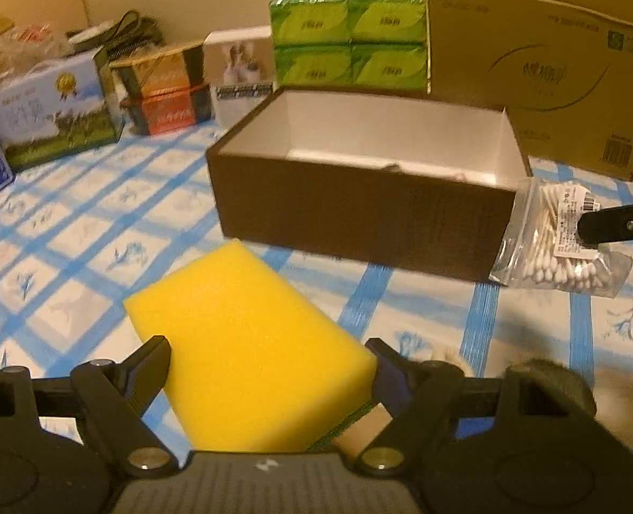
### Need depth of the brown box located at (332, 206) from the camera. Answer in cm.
40.0cm

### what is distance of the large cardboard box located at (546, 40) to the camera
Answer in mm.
471mm

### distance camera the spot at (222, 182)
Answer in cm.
42.2cm

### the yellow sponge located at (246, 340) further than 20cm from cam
Nope

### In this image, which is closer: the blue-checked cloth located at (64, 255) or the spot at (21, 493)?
The spot at (21, 493)

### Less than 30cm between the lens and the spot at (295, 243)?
Nope

